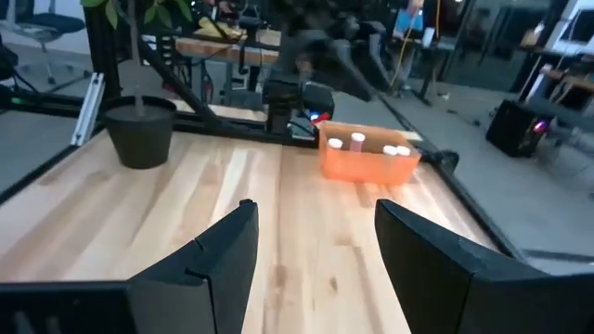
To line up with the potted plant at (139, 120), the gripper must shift left.
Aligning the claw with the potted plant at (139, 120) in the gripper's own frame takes 25.0 cm to the left and 4.3 cm down.
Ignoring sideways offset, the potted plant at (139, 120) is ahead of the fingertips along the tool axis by 35.9 cm.
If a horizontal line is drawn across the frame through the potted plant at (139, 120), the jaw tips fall below it.
